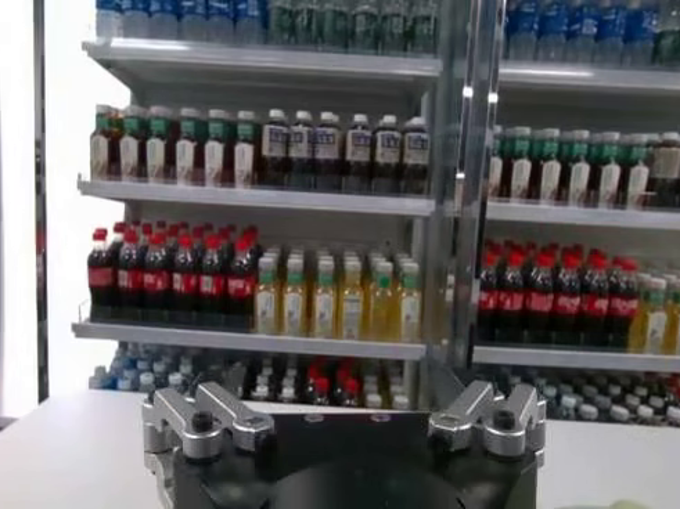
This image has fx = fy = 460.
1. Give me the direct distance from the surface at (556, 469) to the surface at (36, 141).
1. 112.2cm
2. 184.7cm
1. 112.2cm
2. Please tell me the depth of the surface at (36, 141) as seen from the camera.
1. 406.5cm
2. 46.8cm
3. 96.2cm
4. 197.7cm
3. 96.2cm
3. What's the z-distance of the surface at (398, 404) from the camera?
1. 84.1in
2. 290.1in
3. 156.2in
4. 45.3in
4. 45.3in
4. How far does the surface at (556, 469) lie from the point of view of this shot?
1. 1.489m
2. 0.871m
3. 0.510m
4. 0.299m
3. 0.510m
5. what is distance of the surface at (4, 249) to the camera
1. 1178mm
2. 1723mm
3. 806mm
2. 1723mm
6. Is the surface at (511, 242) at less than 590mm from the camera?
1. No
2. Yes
1. No
